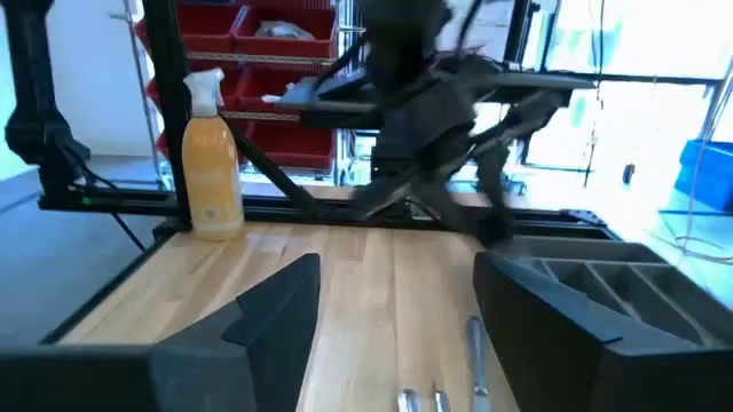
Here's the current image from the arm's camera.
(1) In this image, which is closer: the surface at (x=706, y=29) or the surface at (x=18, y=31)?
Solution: surface at (x=18, y=31)
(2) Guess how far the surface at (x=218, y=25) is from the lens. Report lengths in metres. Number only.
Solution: 2.130
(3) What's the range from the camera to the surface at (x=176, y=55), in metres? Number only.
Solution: 0.529
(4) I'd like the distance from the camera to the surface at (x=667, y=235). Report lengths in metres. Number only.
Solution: 2.355
